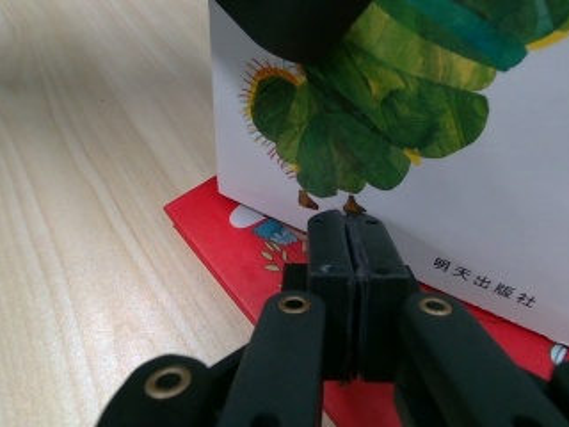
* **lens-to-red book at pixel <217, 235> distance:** 12.4 cm
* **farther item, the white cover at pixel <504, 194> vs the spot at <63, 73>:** the spot at <63, 73>
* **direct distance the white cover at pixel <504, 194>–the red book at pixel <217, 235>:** 8.2 cm
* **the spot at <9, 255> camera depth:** 13.6 cm
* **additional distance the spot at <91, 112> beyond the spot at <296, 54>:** 10.3 cm
